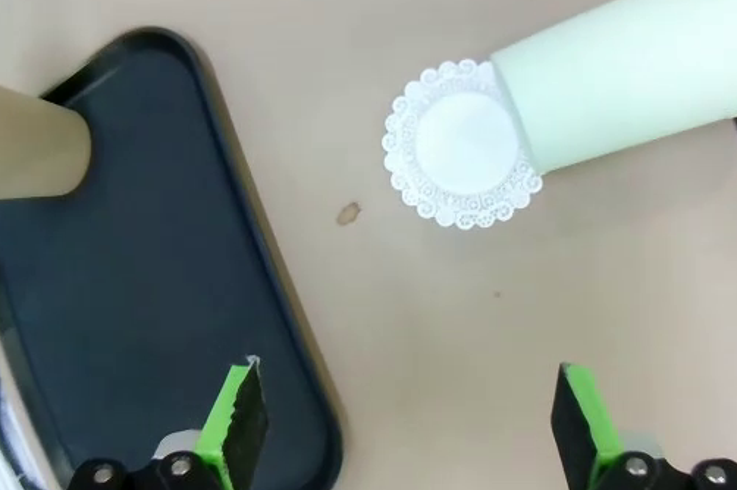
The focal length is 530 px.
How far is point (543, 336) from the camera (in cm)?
28.4
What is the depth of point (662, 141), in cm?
26.3
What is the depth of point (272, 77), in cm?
32.9
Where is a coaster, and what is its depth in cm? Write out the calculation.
Pixel: (463, 147)
Edge pixels: (421, 77), (485, 227)
Span in pixels = √((485 − 421)² + (227 − 77)²) = 163 px
Physical span ≈ 9.4 cm
Depth = focal length × physical span / span in pixels = 530 × 9.4 / 163 = 30.6 cm
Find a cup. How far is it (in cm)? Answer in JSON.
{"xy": [652, 60], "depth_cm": 21.2}
